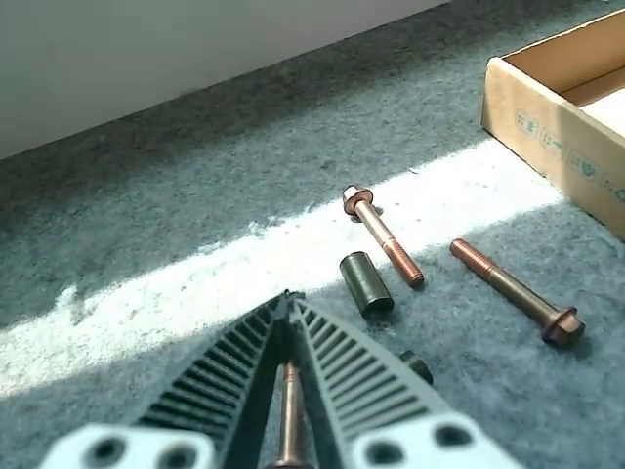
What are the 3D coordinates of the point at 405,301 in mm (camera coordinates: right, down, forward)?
(49, 35, 229)

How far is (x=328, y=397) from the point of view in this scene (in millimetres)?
90

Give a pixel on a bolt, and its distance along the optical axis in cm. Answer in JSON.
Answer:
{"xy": [288, 414], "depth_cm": 19.2}

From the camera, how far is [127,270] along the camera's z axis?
28.0cm

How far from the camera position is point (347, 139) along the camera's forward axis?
12.98 inches

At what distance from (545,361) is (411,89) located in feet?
0.78

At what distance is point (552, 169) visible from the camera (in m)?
0.26

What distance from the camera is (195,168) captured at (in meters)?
0.34

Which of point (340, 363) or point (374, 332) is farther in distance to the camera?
point (374, 332)

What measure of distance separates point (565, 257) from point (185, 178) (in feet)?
0.84

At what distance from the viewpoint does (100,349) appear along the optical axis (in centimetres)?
24.4

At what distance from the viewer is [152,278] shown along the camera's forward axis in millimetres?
271

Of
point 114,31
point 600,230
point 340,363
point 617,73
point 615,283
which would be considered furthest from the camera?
point 114,31

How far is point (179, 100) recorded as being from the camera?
0.42 metres

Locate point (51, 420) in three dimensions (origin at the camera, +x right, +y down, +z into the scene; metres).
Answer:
(-0.130, 0.093, 0.220)

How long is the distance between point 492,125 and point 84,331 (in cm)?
28.5

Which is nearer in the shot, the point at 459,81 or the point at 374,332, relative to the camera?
the point at 374,332

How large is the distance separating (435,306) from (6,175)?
1.224ft
